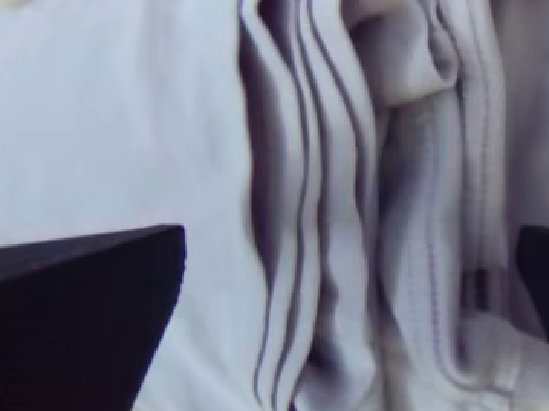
The range from the camera to the point at <384, 312> is 125 mm.
In terms of distance to the camera, between the point at <127, 362> and the point at <234, 292> the larger belongs to the point at <234, 292>.
Going straight from the point at <191, 312> to the point at <384, 312> covers 56 mm.
